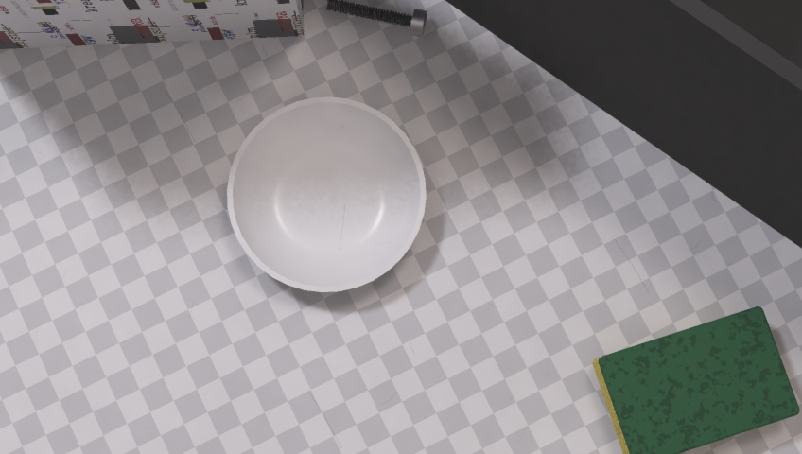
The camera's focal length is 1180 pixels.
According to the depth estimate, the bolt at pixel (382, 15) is 66 cm from the camera.
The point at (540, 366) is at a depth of 64 cm.
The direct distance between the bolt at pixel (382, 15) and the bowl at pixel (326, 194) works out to 11 cm.
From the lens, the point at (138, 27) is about 64 cm away.
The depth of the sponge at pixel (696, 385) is 61 cm.
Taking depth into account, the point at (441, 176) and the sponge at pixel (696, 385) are 18 cm apart.
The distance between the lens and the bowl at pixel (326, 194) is 65 cm.
